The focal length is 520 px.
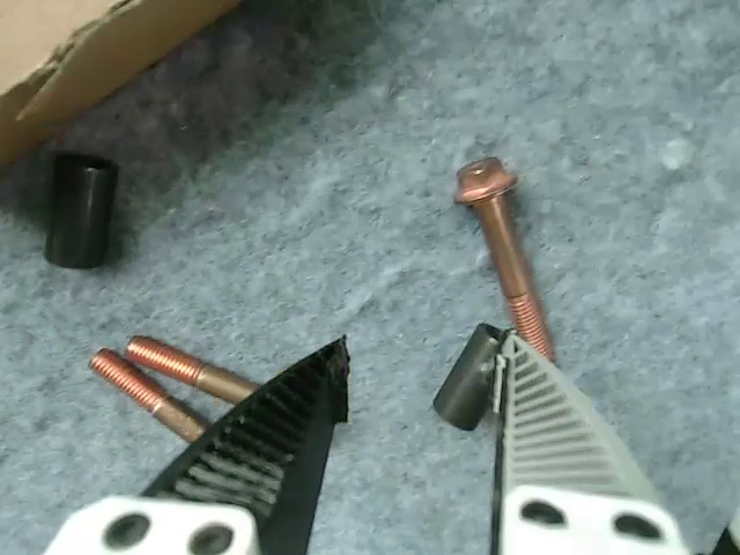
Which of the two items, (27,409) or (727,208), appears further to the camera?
(27,409)

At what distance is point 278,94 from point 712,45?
137mm

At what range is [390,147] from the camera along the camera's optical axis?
0.565 ft

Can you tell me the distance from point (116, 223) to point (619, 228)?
0.565 feet

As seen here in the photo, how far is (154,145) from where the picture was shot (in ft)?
0.571

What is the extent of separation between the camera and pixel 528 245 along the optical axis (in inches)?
7.07

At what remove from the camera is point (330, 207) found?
17.8cm

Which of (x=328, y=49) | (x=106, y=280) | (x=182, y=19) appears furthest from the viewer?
(x=106, y=280)

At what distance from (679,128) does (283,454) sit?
0.158 meters

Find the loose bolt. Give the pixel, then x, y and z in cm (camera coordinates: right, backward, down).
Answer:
(503, 249), at (4.3, -17.0, -0.9)

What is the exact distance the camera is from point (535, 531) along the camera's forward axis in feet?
0.233

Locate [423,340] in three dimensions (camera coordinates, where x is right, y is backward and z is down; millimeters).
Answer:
(20, -190, 23)

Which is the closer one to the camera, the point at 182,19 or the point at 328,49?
the point at 182,19

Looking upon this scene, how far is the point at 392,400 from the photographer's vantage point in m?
0.197

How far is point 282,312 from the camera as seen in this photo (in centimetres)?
18.8

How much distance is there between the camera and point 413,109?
0.169 metres

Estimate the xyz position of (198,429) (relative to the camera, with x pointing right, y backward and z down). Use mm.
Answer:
(-63, -192, 56)

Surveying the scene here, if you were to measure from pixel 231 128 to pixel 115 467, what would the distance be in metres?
0.140
